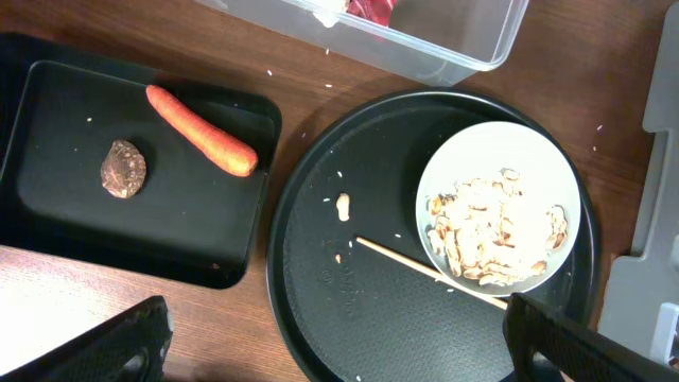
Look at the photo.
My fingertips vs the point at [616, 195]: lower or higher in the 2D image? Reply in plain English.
The fingertips are lower in the 2D image.
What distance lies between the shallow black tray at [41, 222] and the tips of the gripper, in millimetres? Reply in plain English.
Distance from the fingertips to the shallow black tray: 387 millimetres.
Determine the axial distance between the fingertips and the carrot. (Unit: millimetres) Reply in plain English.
The approach-axis offset between the TCP and the carrot is 256 millimetres.
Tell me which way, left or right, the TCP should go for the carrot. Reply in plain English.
To center on the carrot, the arm must translate left.
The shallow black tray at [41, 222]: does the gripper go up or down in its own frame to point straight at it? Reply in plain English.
In the gripper's own frame, pointing straight at the shallow black tray at [41, 222] requires the gripper to move down.
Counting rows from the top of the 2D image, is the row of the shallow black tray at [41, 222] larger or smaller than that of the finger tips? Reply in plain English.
The row number is smaller for the shallow black tray at [41, 222].
